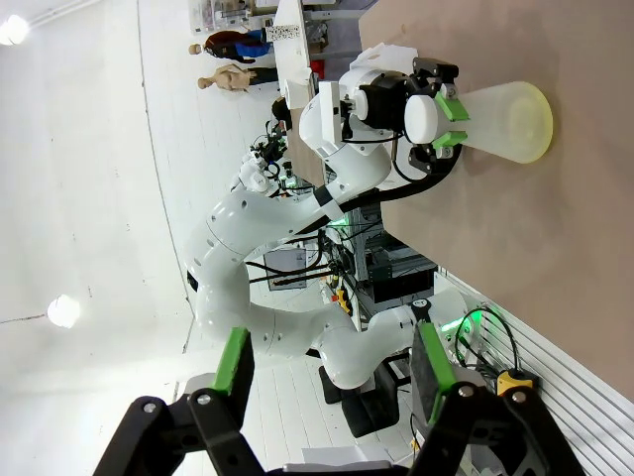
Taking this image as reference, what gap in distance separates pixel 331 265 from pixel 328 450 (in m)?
1.232

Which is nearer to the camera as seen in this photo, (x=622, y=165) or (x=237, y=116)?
(x=622, y=165)

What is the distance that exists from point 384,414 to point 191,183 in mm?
3212

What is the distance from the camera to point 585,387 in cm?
47.4

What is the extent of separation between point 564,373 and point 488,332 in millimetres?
255

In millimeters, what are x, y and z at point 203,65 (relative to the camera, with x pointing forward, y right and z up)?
(3669, -1338, 2052)

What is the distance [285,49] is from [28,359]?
4893 mm

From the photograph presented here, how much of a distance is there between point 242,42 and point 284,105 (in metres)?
2.002

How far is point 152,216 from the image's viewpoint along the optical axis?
12.994 ft

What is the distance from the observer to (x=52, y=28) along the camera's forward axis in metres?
2.971

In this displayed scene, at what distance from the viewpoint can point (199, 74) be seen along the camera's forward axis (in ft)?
12.085

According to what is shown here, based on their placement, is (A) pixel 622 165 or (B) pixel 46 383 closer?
(A) pixel 622 165

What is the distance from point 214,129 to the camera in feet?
12.806

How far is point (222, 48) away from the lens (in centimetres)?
341.7

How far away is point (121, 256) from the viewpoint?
396.6cm

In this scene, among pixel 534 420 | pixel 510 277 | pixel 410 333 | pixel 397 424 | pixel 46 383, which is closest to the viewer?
pixel 534 420

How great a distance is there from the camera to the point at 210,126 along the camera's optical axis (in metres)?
3.879

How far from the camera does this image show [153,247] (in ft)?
13.310

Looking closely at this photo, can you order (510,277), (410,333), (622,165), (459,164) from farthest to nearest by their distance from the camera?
(410,333)
(459,164)
(510,277)
(622,165)

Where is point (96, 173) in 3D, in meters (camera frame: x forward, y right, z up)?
(3.633, -2.638, 0.826)

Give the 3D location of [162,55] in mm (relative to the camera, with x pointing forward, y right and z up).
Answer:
(3496, -1812, 2180)

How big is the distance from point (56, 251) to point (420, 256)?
4249 millimetres

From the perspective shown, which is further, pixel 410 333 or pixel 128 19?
pixel 128 19
